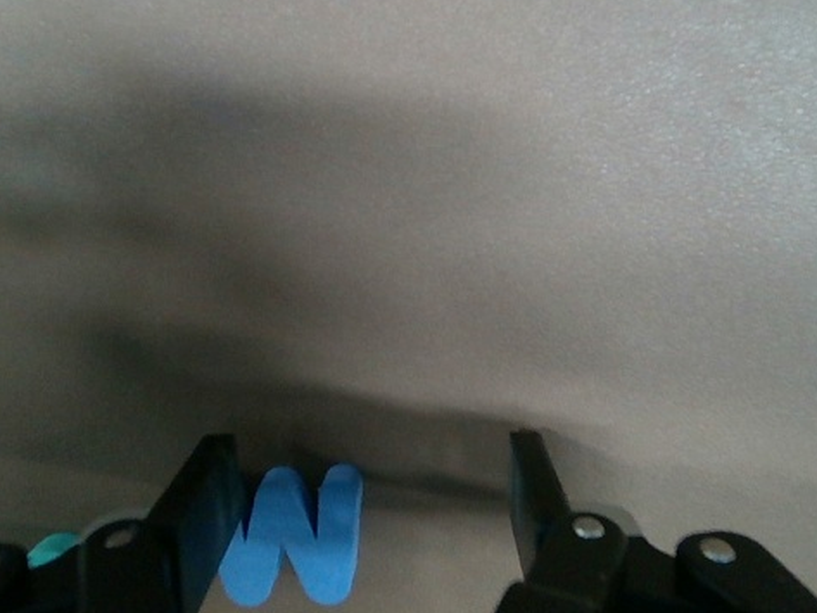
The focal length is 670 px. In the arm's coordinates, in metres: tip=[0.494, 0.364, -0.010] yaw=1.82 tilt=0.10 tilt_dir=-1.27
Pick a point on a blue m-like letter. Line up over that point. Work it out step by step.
Blue m-like letter: at (315, 532)
Where the gripper would land: (372, 458)
Gap right in the image ≈ -0.011 m
Gap up in the image ≈ -0.010 m
Image right, in the arm's axes = (cos(yaw), sin(yaw)) = (cos(1.82), sin(1.82)) = (-0.247, 0.969)
Image up, in the arm's axes = (-sin(yaw), cos(yaw)) = (-0.969, -0.247)
Move = gap right × image right + gap up × image up = -0.011 × (-0.247, 0.969) + (-0.010) × (-0.969, -0.247) = (0.012, -0.008) m
Target = tip + move = (0.494, 0.364) + (0.012, -0.008) = (0.506, 0.356) m
Distance to move = √(0.012² + (-0.008)²) = 0.014 m
Already lined up (within 0.02 m)? 0.014 < 0.02, so yes
